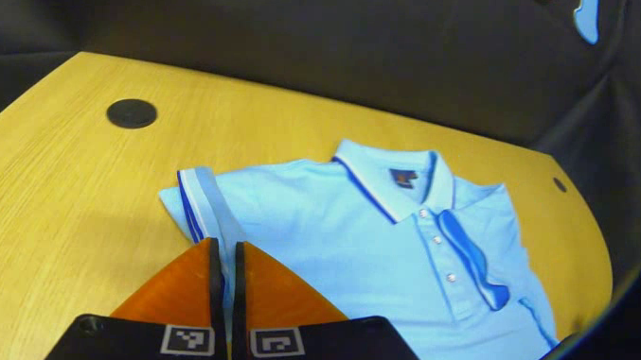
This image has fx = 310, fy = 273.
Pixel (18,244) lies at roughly 11.2 centimetres from the camera.
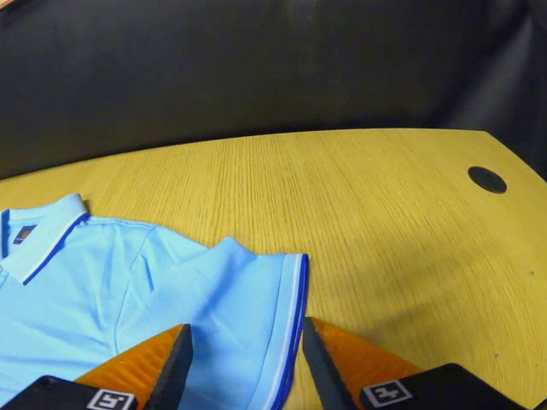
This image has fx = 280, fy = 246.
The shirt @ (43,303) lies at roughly 14.3 centimetres from the camera.
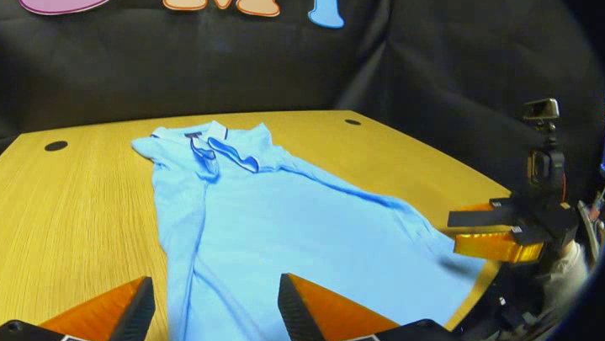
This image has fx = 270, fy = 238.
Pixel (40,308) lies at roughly 11.1 centimetres from the camera.
